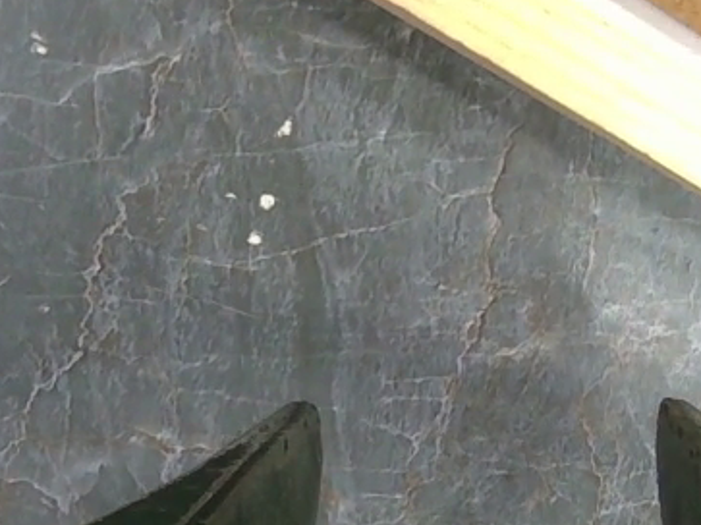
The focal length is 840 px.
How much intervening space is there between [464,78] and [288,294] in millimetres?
52

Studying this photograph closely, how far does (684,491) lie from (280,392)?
81mm

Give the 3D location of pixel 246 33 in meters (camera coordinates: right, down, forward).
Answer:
(-0.017, -0.039, 0.152)

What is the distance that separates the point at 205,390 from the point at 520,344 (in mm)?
62

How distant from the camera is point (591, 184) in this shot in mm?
156

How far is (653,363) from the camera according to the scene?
164 millimetres

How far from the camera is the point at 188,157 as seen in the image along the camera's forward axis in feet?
0.515

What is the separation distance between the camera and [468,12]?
131 mm

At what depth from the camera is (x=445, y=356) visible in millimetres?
165

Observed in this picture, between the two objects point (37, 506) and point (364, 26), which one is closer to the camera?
point (364, 26)

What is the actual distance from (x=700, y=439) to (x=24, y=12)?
12.9 cm

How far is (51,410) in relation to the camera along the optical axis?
16.9 centimetres

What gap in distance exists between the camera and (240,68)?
0.503 feet

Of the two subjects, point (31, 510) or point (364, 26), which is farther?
point (31, 510)

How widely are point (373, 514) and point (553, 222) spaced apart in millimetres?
71

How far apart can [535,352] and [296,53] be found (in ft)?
0.237

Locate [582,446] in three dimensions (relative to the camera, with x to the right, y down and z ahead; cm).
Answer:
(4.9, 3.9, 16.8)

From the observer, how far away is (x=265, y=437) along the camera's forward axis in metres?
0.125

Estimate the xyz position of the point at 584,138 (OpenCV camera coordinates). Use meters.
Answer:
(0.044, -0.024, 0.154)

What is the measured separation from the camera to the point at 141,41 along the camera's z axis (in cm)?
15.3
